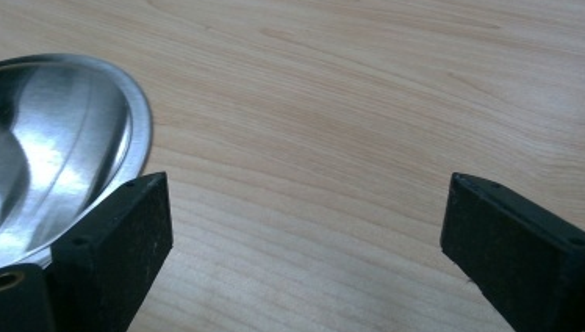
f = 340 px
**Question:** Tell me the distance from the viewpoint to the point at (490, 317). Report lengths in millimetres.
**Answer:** 126 mm

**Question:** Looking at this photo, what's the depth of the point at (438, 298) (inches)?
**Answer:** 5.1 in

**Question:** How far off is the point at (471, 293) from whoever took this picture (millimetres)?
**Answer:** 130 mm

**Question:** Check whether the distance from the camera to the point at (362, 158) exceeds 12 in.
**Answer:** no

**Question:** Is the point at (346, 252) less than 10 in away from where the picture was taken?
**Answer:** yes

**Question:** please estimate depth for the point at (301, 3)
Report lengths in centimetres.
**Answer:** 24.0 cm

